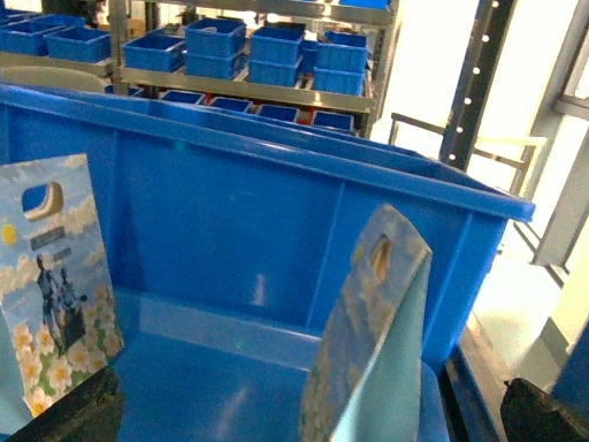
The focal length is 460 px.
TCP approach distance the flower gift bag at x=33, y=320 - 144 millimeters.
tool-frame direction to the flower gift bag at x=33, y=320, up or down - Down.
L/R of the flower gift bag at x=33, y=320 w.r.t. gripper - Left.
